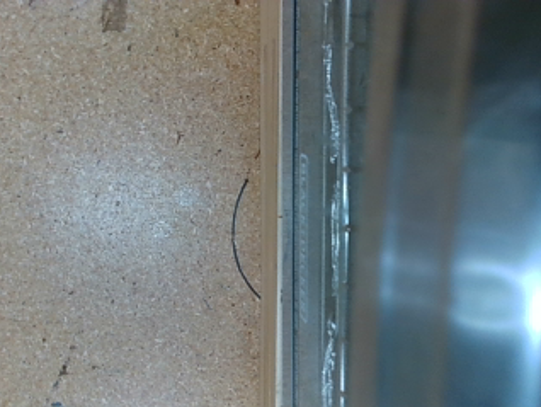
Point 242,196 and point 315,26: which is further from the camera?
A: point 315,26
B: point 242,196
B: point 242,196

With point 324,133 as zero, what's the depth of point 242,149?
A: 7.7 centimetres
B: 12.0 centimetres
A: 7.7 centimetres

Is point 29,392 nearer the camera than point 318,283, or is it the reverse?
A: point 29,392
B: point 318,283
B: point 318,283

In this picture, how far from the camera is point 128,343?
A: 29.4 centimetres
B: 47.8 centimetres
A: 29.4 centimetres

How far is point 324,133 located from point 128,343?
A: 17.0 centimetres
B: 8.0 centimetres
A: 17.0 centimetres

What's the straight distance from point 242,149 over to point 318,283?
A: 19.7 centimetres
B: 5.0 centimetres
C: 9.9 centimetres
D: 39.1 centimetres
C: 9.9 centimetres

